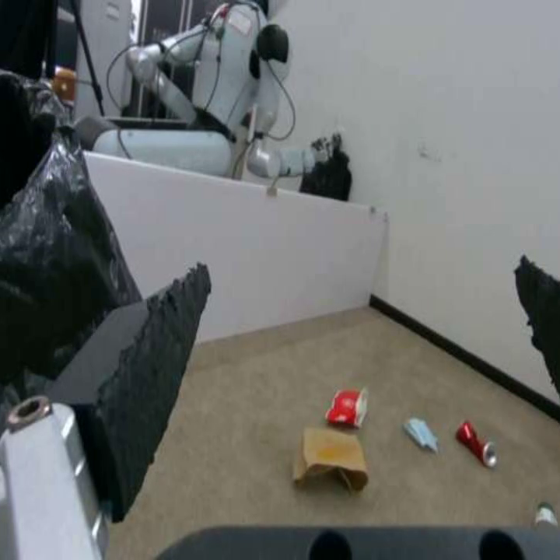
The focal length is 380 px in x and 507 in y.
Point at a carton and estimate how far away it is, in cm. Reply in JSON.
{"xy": [348, 407], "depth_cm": 108.2}
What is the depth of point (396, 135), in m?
1.97
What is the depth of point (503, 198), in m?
1.68
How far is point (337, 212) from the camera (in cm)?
162.1
